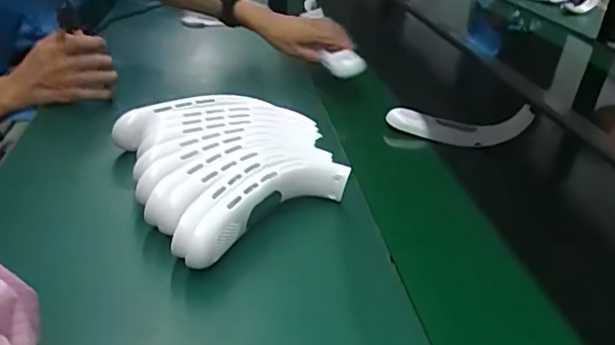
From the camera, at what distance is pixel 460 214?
92.9cm

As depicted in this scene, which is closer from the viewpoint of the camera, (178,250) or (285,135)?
(178,250)

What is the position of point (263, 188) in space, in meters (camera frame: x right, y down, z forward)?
(-0.042, 0.015, 0.523)

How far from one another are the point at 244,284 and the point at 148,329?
0.091m

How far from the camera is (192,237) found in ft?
1.489

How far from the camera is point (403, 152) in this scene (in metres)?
0.847

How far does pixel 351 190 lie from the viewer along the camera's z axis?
62.4 centimetres

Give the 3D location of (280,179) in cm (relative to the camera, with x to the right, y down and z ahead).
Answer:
(-2.6, 0.7, 54.0)

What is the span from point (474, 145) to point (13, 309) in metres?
0.669

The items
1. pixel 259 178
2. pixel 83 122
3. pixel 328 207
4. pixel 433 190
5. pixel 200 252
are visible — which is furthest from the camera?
pixel 433 190

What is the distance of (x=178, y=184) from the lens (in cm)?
50.0

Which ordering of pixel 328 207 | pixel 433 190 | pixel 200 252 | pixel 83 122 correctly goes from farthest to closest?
pixel 433 190, pixel 83 122, pixel 328 207, pixel 200 252

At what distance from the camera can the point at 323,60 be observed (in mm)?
924

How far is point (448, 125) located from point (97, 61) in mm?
508

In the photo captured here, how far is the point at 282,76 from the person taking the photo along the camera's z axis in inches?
40.83

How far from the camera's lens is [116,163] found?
2.099 ft

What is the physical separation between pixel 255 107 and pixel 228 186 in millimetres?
202

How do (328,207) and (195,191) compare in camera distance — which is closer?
(195,191)

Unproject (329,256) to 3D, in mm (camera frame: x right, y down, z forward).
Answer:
(21, 78, 514)

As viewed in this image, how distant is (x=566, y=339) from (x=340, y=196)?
0.262m

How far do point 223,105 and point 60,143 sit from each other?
203 mm

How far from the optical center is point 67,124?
0.721m

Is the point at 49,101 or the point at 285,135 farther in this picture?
the point at 49,101
